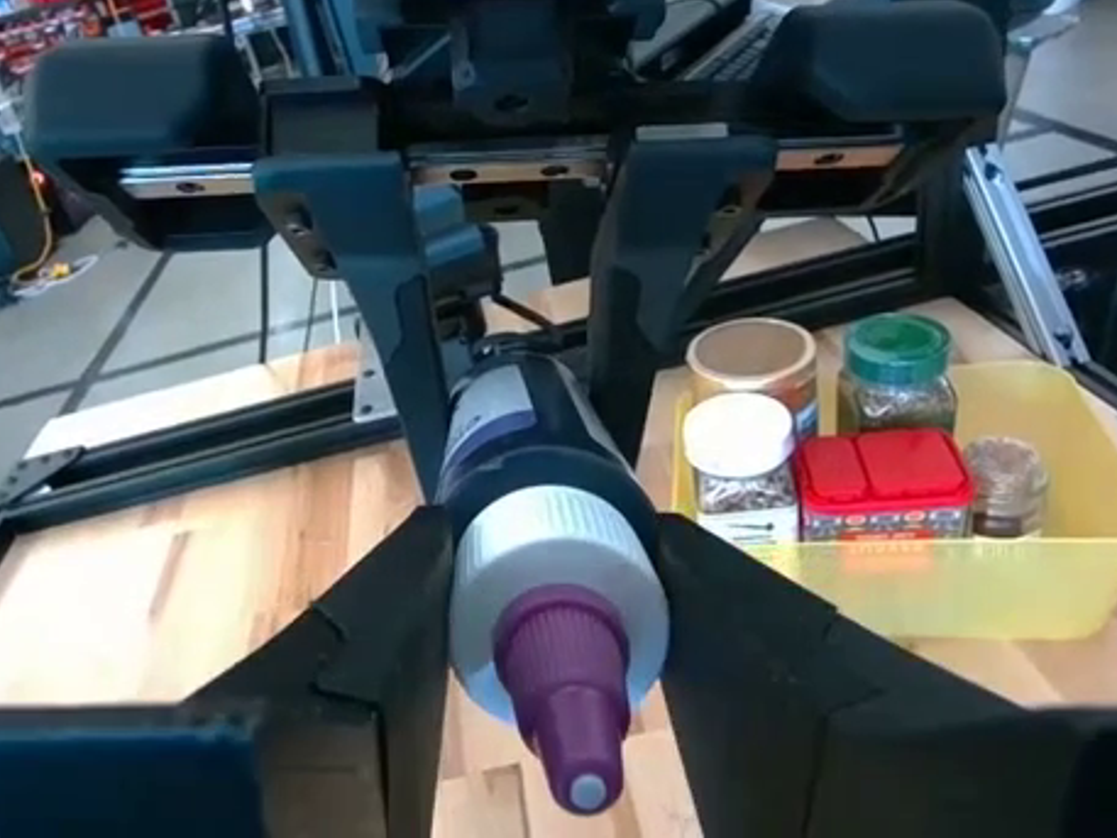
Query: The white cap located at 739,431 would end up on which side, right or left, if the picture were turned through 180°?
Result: left
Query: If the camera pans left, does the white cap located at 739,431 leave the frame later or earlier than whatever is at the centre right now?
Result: earlier
